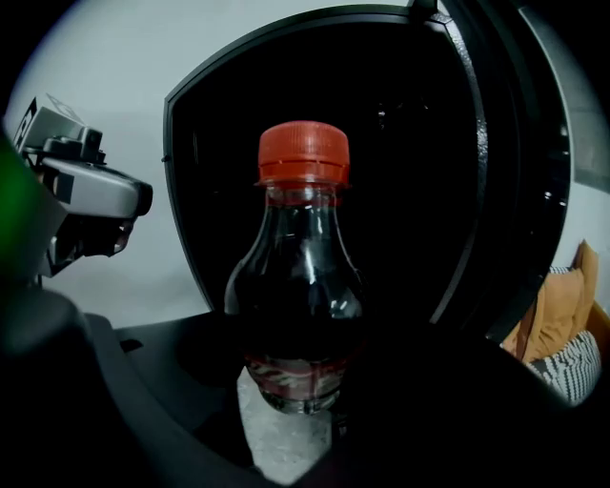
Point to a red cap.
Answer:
[304,153]

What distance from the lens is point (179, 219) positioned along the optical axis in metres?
0.187
